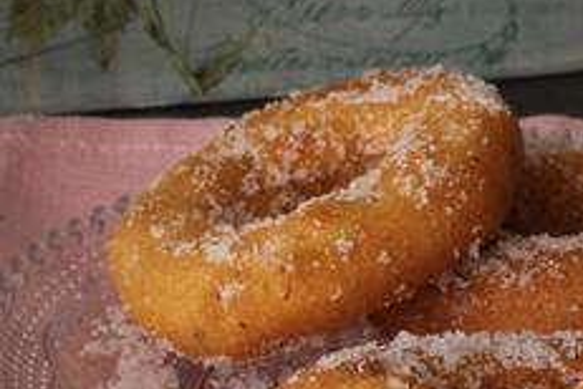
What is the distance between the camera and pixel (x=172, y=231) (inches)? Close to 17.9 inches.
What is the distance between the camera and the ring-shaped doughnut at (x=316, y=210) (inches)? Close to 17.5 inches.
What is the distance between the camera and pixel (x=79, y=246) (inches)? Close to 19.1 inches.
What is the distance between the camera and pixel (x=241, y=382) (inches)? Close to 18.0 inches.
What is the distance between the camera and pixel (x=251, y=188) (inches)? Close to 18.8 inches.
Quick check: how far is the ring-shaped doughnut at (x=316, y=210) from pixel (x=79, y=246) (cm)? It comes to 6.4 centimetres.
